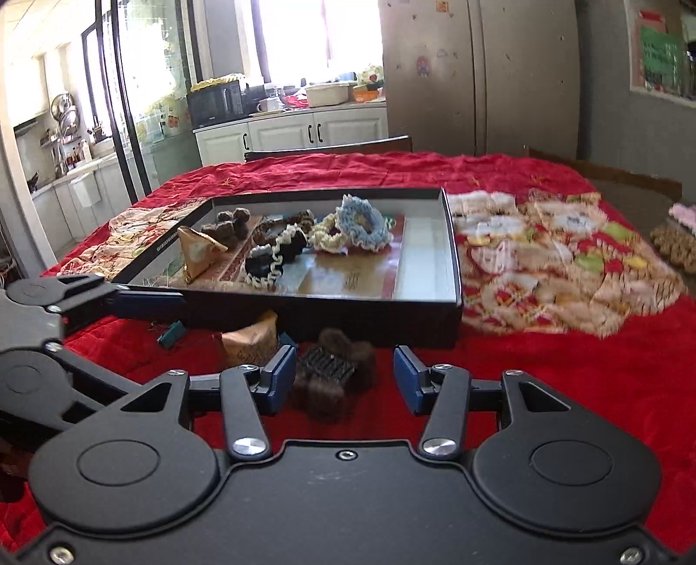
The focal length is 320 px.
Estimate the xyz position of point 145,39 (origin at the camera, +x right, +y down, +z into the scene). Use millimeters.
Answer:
(-1386, -1623, 1461)

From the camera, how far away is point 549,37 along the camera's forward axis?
2.913ft

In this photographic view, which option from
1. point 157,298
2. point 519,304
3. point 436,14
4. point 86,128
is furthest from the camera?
point 86,128

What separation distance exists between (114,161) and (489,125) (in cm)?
258.3

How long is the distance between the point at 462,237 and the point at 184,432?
13.04 inches

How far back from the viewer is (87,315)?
0.143 m

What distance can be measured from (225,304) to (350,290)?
10.2cm

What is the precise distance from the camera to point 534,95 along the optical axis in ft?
3.490

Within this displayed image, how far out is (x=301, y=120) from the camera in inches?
68.48

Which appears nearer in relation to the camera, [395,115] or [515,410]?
[515,410]

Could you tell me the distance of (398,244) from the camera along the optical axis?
0.323 metres

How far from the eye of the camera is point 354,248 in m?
0.325

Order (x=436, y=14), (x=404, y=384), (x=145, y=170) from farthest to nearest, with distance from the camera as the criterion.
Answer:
(x=145, y=170) → (x=436, y=14) → (x=404, y=384)

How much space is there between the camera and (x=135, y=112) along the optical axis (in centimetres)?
152.8

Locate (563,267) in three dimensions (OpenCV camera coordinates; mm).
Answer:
(214, -6, 268)

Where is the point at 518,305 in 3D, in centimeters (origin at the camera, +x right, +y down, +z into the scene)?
(13.8, 2.6, 23.3)

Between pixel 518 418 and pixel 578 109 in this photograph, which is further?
pixel 578 109

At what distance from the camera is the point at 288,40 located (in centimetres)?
186.2

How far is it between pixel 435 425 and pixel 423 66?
143.6 cm

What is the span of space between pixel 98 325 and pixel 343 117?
1712 mm

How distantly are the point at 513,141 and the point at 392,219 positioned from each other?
3.925ft

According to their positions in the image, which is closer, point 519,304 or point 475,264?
point 519,304

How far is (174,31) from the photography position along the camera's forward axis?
1.622m
